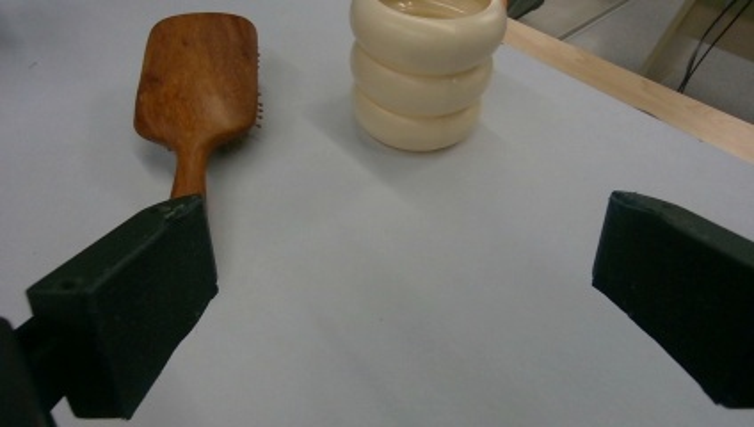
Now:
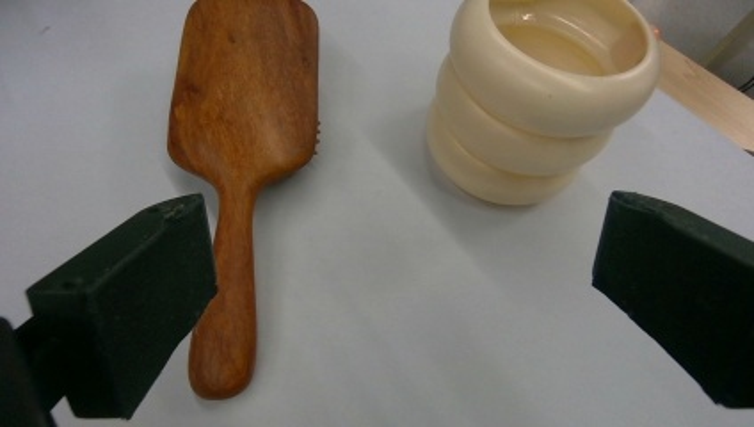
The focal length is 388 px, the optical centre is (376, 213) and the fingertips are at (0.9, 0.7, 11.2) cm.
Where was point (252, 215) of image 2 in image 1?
[206, 168]
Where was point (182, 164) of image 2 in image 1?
[146, 135]
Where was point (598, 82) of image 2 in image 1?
[458, 22]
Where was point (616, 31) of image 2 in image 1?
[474, 2]
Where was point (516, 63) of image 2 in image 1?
[399, 21]
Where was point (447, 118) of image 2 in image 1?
[363, 87]
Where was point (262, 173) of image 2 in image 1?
[211, 133]
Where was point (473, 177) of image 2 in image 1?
[392, 129]
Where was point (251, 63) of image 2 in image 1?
[201, 58]
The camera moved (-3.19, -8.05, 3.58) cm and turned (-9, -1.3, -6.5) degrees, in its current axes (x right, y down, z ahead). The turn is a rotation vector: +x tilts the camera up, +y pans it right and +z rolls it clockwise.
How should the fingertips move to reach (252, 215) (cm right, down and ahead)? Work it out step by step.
Same point in image 1: (206, 168)
Lens distortion: small
Without the rotation = (206, 168) rotated by (9, 1.3, 6.5) degrees = (220, 86)
Shift in y = 86 - 215 = -129 px
Pixels from centre = 86 - 213 = -127 px
Depth = (focal length × move down - pixels from centre × move ahead) / shift = (388 × (-8.05) - (-127) × 3.58) / (-129) = (-3123.4 - (-454.66)) / (-129) = -2668.74 / (-129) = 20.7 cm
Right of the camera = (x - centre x) × depth / focal length = (252 - 376) × 20.7 / 388 = -6.6 cm
Down from the camera = (y - centre y) × depth / focal length = (215 - 213) × 20.7 / 388 = 0.1 cm
From the fingertips = (right, down, depth) - fingertips = (-6.6, 0.1, 20.7) - (0.9, 0.7, 11.2) = (-7.5, -0.6, 9.5) cm
Would closing now pinch that exact spot? no
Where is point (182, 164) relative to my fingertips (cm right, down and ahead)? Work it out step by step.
Same point in image 1: (146, 135)
Lens distortion: small
Without the rotation = (146, 135) rotated by (9, 1.3, 6.5) degrees = (161, 44)
Shift in y = 44 - 164 = -120 px
Pixels from centre = 44 - 213 = -169 px
Depth = (focal length × move down - pixels from centre × move ahead) / shift = (388 × (-8.05) - (-169) × 3.58) / (-120) = (-3123.4 - (-605.02)) / (-120) = -2518.38 / (-120) = 21.0 cm
Right of the camera = (x - centre x) × depth / focal length = (182 - 376) × 21.0 / 388 = -10.5 cm
Down from the camera = (y - centre y) × depth / focal length = (164 - 213) × 21.0 / 388 = -2.7 cm
From the fingertips = (right, down, depth) - fingertips = (-10.5, -2.7, 21.0) - (0.9, 0.7, 11.2) = (-11.4, -3.4, 9.8) cm
Would closing now pinch that exact spot? no
